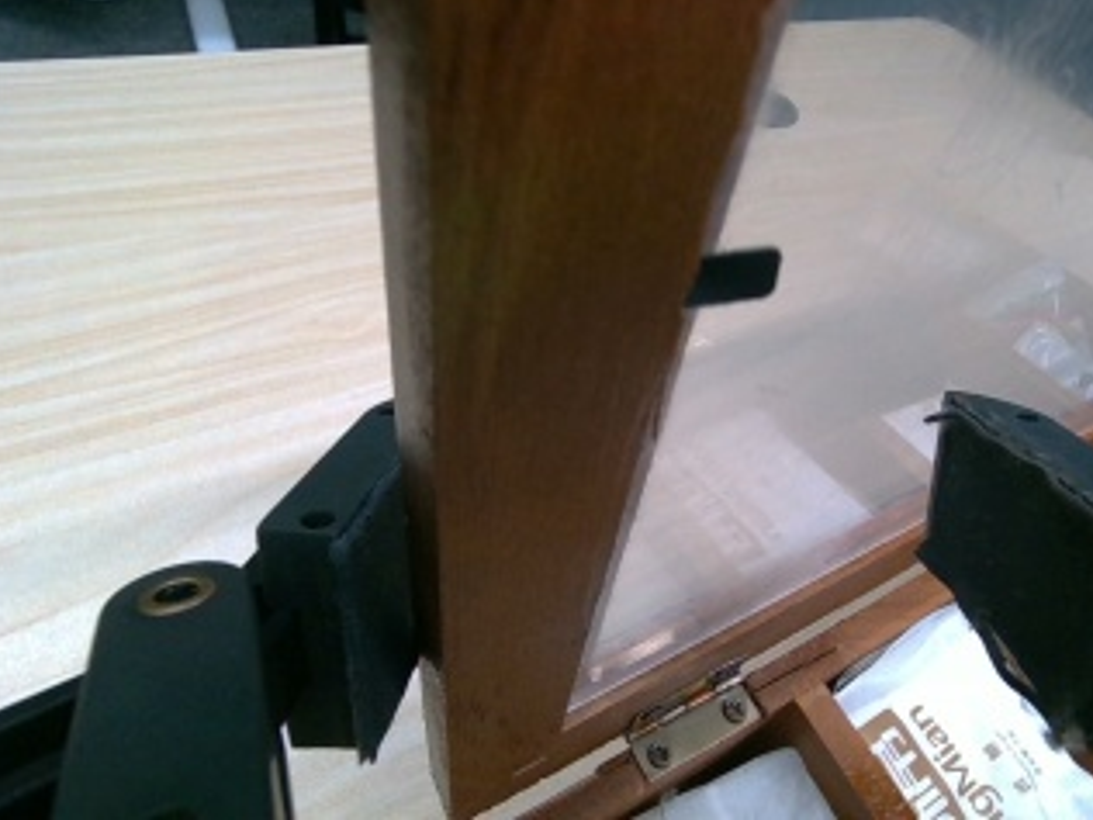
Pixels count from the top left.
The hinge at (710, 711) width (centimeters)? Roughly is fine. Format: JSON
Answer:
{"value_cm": 1}
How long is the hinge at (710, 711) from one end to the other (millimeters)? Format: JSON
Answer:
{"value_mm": 23}
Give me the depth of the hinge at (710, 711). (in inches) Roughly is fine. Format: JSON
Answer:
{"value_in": 5}
